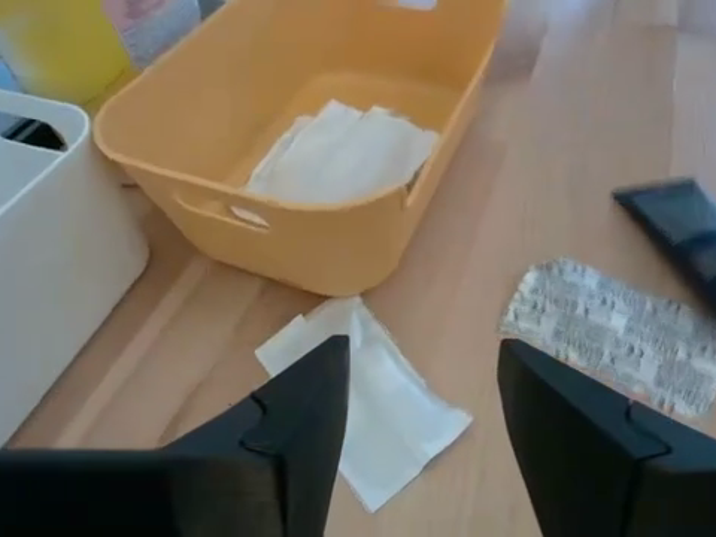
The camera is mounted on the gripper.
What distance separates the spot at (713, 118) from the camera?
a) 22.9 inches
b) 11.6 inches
b
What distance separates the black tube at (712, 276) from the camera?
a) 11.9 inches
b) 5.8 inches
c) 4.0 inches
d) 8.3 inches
d
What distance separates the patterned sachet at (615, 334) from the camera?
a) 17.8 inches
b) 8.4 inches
b
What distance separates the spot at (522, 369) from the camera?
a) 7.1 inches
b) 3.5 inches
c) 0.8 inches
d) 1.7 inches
b
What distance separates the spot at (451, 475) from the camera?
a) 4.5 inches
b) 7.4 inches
b
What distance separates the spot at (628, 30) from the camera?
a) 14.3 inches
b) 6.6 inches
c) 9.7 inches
a
